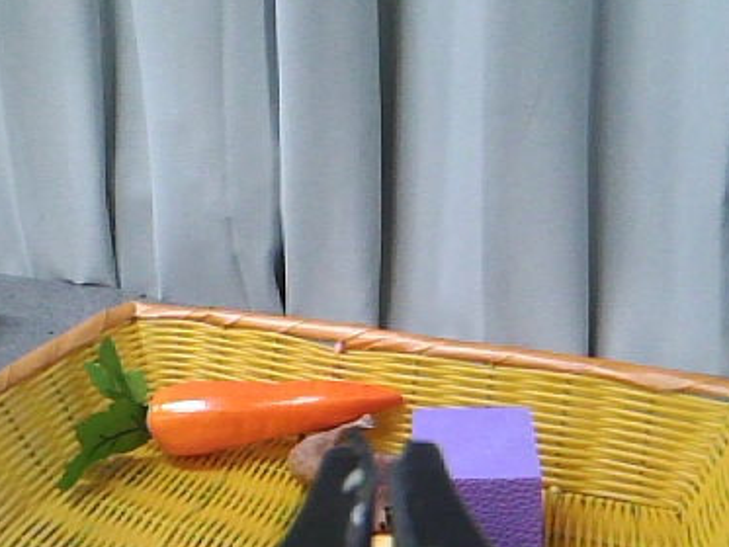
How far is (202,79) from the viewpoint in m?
0.706

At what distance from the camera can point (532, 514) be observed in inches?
16.88

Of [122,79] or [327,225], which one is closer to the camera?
[327,225]

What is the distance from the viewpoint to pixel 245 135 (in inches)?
28.17

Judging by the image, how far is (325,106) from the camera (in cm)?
69.1

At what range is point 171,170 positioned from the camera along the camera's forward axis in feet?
2.421

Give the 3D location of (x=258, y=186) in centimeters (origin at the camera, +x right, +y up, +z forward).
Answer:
(-8.1, 6.6, 72.9)

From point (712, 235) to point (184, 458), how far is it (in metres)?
0.375

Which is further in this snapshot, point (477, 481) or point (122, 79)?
point (122, 79)

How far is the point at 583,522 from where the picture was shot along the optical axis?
492mm

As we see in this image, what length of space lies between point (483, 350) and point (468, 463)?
115 millimetres

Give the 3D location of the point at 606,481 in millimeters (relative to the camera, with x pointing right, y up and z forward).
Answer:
(128, -110, 508)

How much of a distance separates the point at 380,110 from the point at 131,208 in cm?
23.8

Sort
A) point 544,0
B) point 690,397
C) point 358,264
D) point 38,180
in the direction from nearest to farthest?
point 690,397 < point 544,0 < point 358,264 < point 38,180

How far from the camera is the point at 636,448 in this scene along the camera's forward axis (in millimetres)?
504

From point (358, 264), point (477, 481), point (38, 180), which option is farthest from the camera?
point (38, 180)

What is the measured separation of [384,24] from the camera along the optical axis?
694mm

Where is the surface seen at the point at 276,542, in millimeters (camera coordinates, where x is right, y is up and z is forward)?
(-43, -132, 477)

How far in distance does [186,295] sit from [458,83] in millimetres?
291

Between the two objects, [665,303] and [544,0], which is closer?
[544,0]

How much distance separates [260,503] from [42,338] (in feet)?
0.964

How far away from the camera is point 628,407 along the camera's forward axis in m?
0.506

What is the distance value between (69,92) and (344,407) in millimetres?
400
